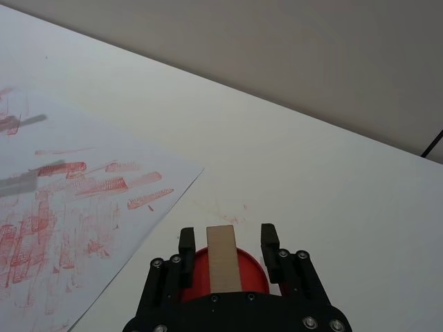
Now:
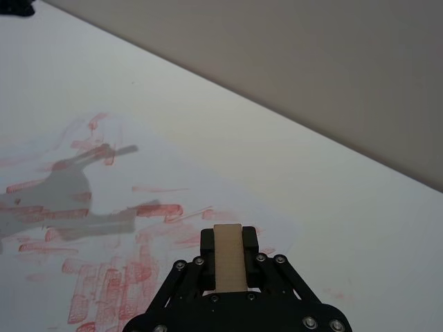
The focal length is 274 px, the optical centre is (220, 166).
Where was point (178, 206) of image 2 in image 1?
[82, 163]
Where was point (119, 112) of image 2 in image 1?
[27, 86]
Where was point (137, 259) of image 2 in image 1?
[34, 213]
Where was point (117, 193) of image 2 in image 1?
[18, 158]
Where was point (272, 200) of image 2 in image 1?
[178, 148]
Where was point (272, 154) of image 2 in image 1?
[183, 109]
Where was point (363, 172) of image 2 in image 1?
[270, 116]
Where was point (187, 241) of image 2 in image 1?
[88, 192]
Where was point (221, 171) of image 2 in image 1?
[130, 128]
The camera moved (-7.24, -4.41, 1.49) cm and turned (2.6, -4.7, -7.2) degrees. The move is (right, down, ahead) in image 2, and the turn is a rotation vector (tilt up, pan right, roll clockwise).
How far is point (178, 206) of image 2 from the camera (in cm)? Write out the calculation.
Same point in image 1: (82, 163)
Lens distortion: small
Corrected for the turn = (82, 163) rotated by (-2.6, 4.7, 7.2) degrees = (110, 160)
Parallax in x = 110 - 178 = -68 px
Pixels from centre = 110 - 220 = -110 px
Depth = (focal length * move right - pixels from centre * move ahead) / parallax = (274 * (-7.24) - (-110) * 1.49) / (-68) = (-1983.76 - (-163.9)) / (-68) = -1819.86 / (-68) = 26.8 cm
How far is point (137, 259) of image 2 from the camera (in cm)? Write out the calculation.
Same point in image 1: (34, 213)
Lens distortion: small
Corrected for the turn = (34, 213) rotated by (-2.6, 4.7, 7.2) degrees = (59, 202)
Parallax in x = 59 - 137 = -78 px
Pixels from centre = 59 - 220 = -161 px
Depth = (focal length * move right - pixels from centre * move ahead) / parallax = (274 * (-7.24) - (-161) * 1.49) / (-78) = (-1983.76 - (-239.89)) / (-78) = -1743.87 / (-78) = 22.4 cm
